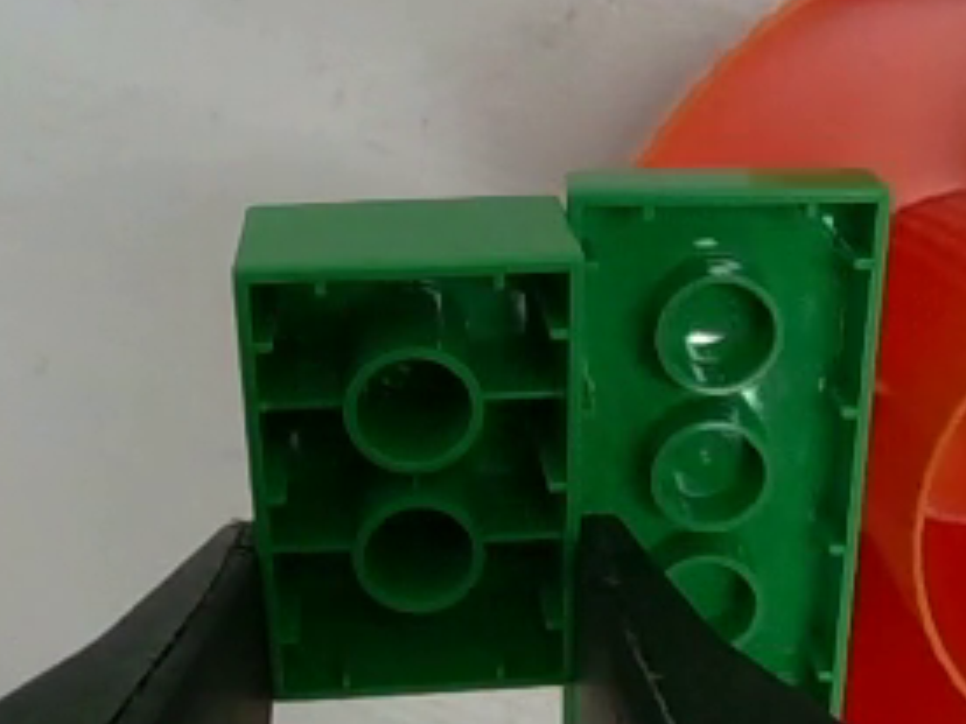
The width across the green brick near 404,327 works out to 3.1 cm.
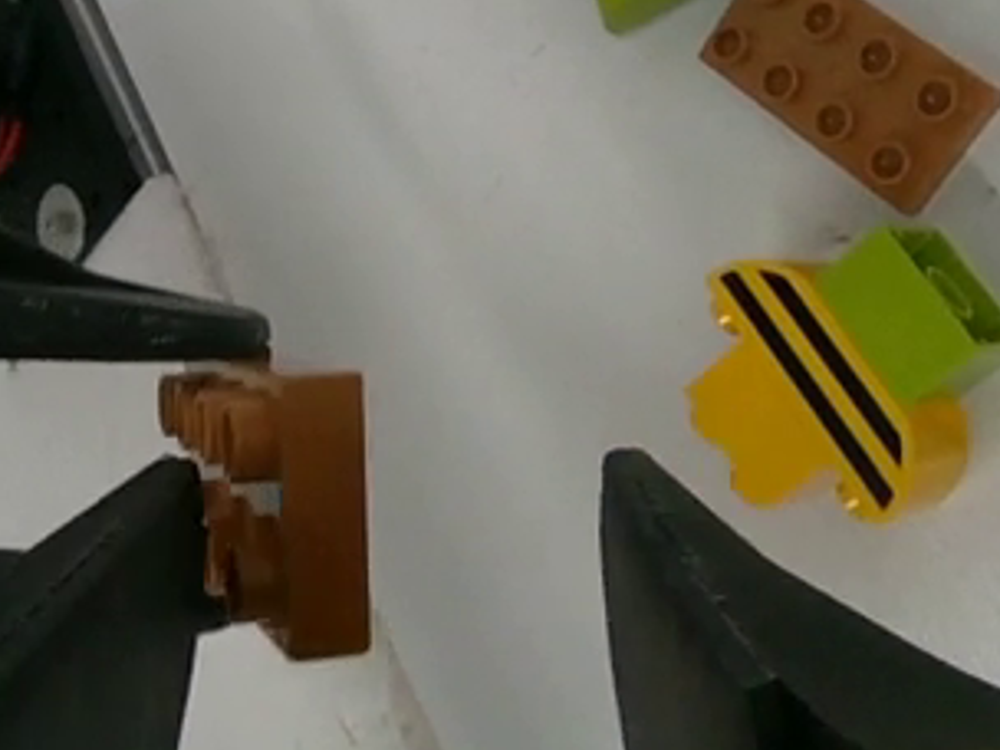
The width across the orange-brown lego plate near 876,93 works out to 3.1 cm.
